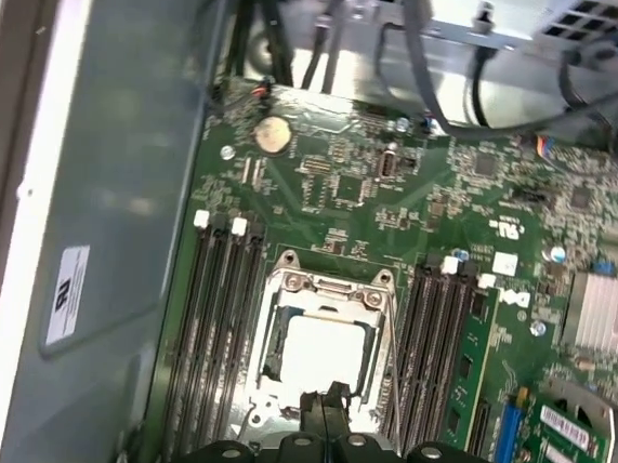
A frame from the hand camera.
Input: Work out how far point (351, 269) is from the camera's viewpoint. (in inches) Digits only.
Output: 9.8
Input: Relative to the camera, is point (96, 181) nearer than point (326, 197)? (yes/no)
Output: Yes
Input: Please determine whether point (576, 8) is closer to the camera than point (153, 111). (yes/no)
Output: No
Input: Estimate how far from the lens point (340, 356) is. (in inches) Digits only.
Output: 9.4
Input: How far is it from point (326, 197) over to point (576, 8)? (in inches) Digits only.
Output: 6.5
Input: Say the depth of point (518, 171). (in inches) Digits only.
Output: 9.9
